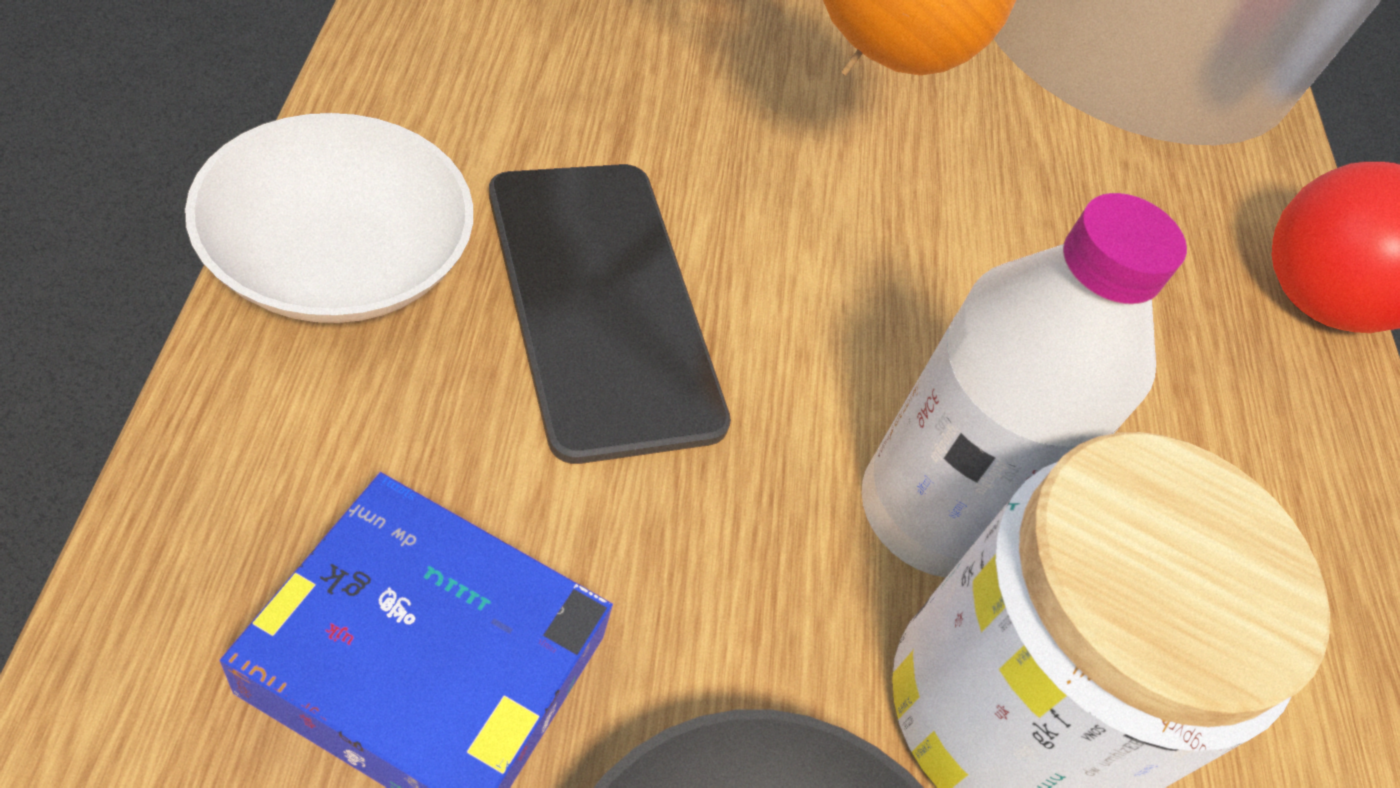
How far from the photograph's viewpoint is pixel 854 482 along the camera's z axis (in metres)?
0.435

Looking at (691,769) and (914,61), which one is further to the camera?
(914,61)

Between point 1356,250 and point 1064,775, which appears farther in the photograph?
point 1356,250

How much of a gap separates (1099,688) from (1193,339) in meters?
0.273

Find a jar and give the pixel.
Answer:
(1113, 625)

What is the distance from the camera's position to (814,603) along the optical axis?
0.402 m

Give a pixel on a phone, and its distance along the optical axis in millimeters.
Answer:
(605, 314), 449 millimeters

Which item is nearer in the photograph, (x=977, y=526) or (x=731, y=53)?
(x=977, y=526)

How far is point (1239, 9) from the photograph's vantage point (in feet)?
1.734

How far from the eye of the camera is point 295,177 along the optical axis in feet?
1.493

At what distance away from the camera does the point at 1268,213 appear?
1.893ft

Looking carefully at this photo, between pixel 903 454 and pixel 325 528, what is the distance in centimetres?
19.9

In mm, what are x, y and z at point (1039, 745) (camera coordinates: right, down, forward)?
(94, 97, 314)

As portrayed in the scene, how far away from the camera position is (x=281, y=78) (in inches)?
53.69

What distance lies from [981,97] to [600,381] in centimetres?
28.4

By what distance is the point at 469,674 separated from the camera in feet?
1.100

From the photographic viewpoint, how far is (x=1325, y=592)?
303mm

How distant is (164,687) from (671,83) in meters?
0.347

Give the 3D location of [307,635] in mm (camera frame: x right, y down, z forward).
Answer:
(-115, 71, 333)
